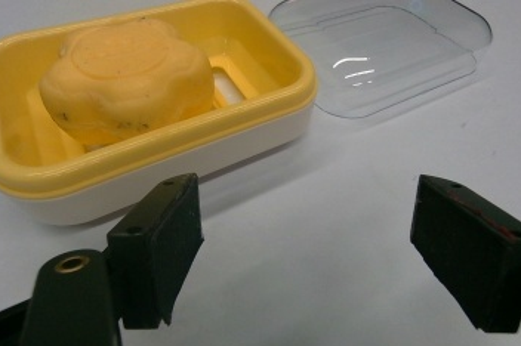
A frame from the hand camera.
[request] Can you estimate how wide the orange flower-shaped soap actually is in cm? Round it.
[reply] 6
